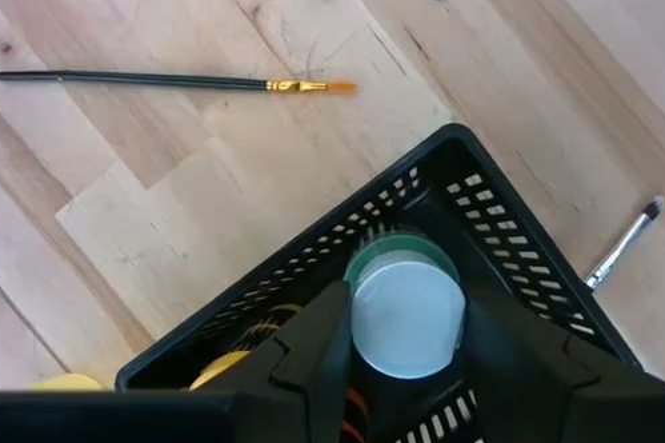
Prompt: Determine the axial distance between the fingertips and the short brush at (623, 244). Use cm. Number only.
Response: 8.5

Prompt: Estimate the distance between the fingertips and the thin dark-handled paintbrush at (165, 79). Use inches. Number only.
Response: 6.3

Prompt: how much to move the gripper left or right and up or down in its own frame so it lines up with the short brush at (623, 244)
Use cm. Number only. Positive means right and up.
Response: (10.6, -2.2)

